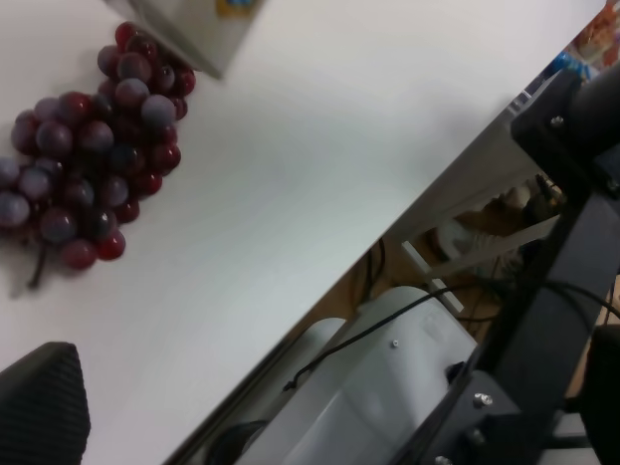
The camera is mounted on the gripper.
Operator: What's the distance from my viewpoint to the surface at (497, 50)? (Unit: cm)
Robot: Around 59.5 centimetres.
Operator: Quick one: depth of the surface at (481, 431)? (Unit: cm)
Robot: Approximately 35.7 centimetres.
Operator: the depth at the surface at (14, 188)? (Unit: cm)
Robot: 31.4 centimetres, roughly.
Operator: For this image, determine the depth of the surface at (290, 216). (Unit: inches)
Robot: It's 16.7 inches away.
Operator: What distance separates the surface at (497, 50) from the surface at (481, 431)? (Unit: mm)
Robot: Around 387 millimetres, point to point.
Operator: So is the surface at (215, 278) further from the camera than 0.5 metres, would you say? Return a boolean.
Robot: false
